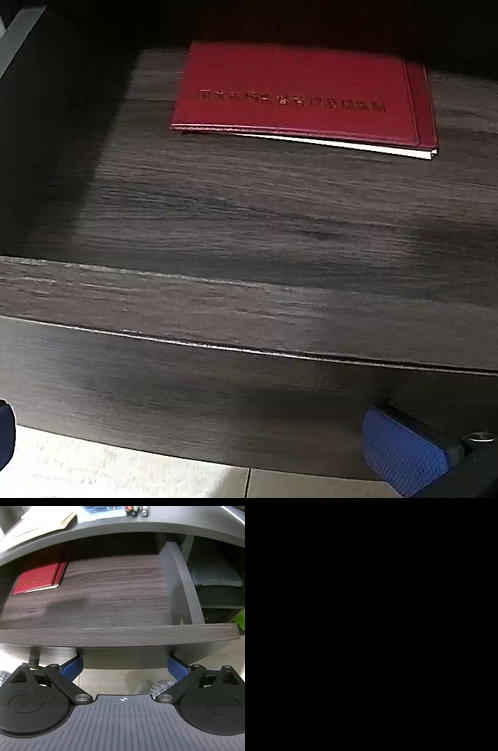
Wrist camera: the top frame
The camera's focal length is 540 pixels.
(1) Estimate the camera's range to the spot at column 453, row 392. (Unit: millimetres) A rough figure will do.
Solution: 127 millimeters.
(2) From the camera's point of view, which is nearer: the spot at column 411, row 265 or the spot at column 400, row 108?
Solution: The spot at column 411, row 265.
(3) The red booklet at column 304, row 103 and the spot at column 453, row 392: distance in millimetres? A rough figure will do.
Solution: 244 millimeters.
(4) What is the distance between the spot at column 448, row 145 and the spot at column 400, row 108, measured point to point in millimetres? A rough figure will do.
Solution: 39 millimeters.
